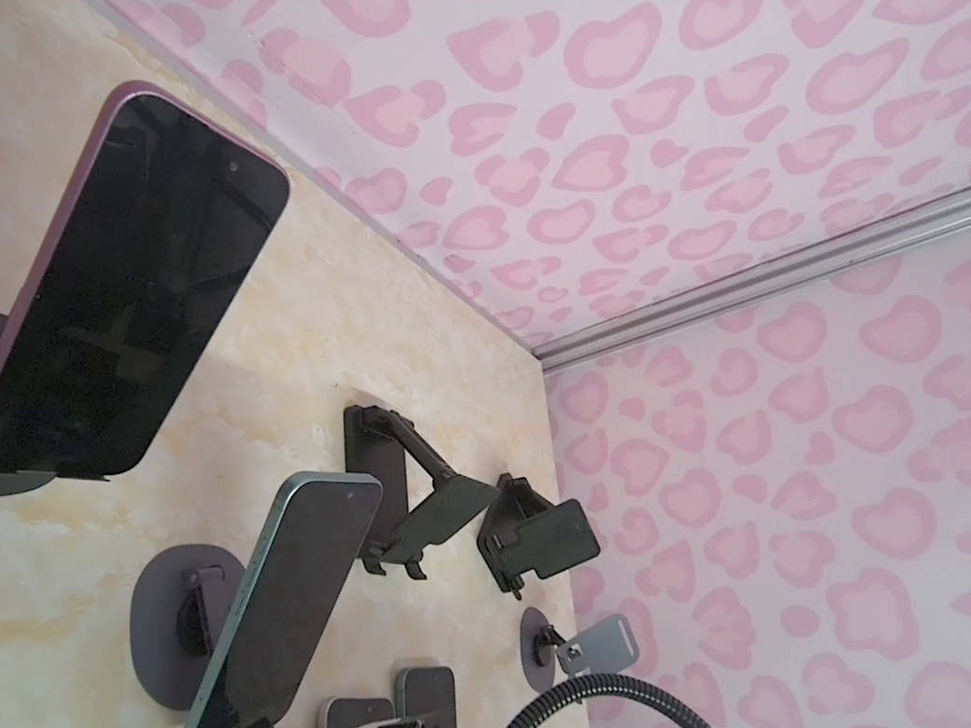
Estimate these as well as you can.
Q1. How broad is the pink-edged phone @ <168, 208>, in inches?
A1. About 2.7 inches.

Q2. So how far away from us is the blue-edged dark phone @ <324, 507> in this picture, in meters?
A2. About 0.294 meters.

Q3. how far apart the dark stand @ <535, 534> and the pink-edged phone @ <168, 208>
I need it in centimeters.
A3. About 47.7 centimeters.

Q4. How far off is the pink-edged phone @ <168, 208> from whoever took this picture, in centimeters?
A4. About 21.3 centimeters.

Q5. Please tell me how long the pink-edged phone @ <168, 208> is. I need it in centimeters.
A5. About 14.3 centimeters.

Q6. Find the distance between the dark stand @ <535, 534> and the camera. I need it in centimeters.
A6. About 61.3 centimeters.

